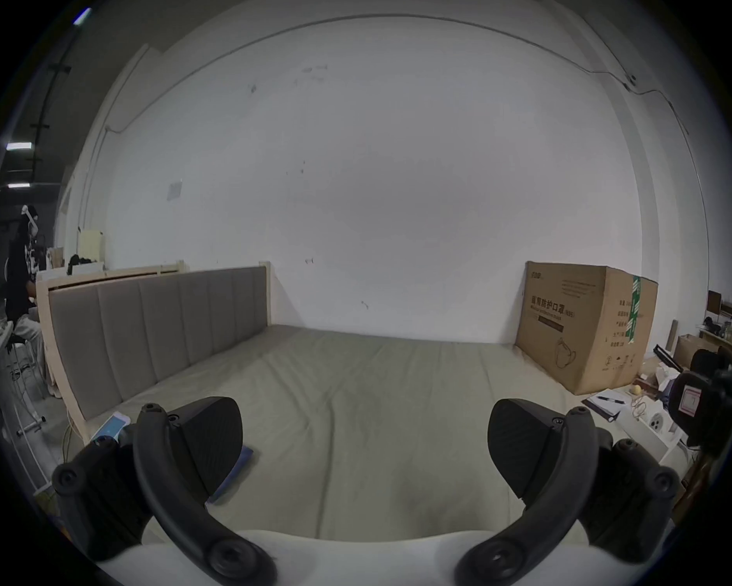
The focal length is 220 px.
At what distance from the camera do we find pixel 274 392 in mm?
593

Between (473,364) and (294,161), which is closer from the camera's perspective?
(473,364)

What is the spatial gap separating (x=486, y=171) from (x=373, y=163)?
0.648 meters

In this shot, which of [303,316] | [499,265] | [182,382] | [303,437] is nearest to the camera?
[303,437]

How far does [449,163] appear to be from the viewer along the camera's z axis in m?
1.037

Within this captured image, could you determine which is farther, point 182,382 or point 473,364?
point 473,364

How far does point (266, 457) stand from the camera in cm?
34.8

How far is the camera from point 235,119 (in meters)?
1.154

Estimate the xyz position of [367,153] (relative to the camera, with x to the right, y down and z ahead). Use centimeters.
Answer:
(0.8, -78.9, 109.1)

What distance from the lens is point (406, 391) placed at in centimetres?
66.0

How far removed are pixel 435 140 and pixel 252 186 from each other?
1.155m

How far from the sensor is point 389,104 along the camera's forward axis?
1023 millimetres

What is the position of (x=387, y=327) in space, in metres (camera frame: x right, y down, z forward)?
(0.117, 0.188, 1.208)

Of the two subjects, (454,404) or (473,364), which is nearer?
(454,404)

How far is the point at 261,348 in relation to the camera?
0.903m

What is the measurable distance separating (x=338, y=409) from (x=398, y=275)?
0.780 m

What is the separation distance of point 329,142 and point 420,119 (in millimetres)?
557

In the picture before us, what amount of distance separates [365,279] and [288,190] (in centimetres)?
71.3

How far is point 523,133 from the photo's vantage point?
920mm

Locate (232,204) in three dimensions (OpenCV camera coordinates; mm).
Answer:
(-903, -596, 1243)

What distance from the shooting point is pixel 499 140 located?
961mm

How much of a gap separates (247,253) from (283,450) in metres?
1.215

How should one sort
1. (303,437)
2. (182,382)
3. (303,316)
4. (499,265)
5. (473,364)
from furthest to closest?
(303,316) → (499,265) → (473,364) → (182,382) → (303,437)
